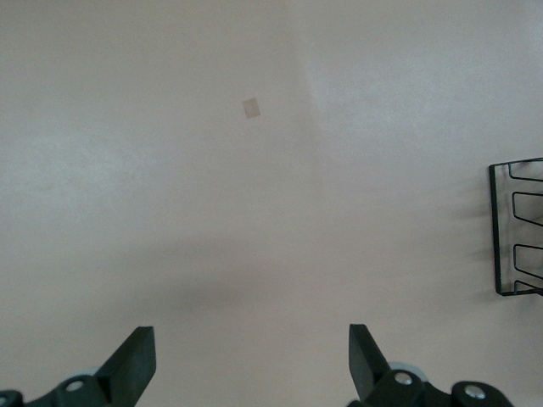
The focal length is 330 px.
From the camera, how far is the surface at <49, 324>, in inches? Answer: 23.6 in
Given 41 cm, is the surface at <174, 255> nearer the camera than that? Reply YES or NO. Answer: NO
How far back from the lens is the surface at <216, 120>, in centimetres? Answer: 54.8 cm
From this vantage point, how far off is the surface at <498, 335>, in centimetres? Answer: 57.1 cm
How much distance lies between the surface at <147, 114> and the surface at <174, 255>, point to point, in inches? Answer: 9.7 in
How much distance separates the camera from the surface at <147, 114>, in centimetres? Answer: 55.1 cm
